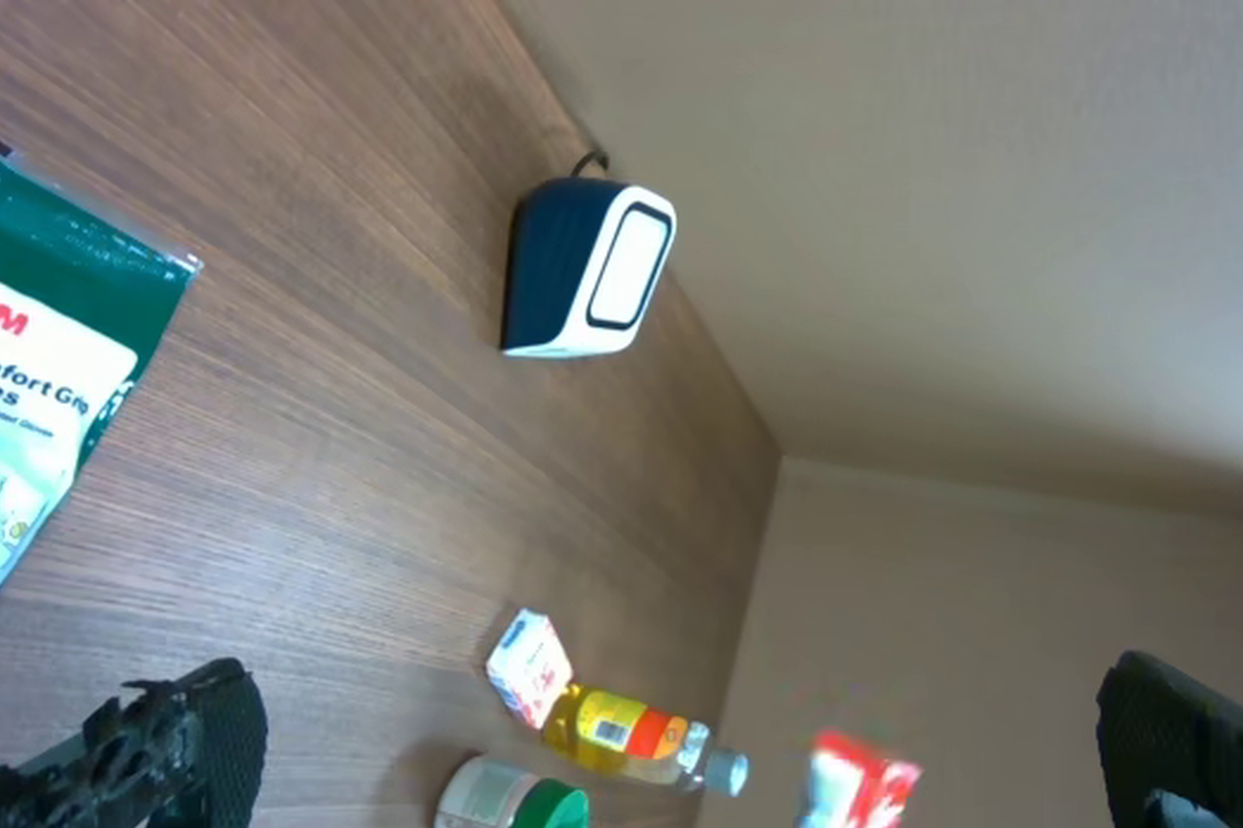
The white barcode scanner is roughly 10.1 centimetres across.
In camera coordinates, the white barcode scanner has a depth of 46.3 centimetres.
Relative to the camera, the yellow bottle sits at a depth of 60.6 centimetres.
